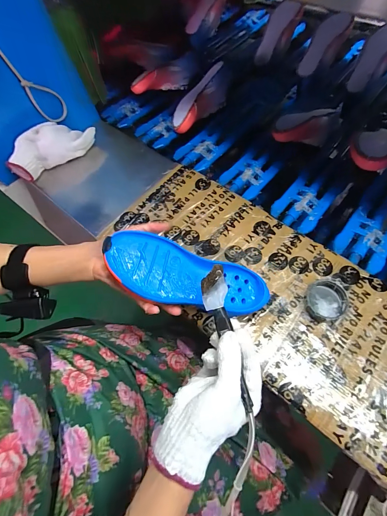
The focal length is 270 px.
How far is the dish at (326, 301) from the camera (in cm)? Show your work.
Edge pixels: (326, 279), (326, 322)
Actual span ≈ 6.7 cm
Apparent span = 322 - 279 = 43 px
Distance from the camera = focal length · actual span / apparent span = 270 · 6.7 / 43 = 42.1 cm
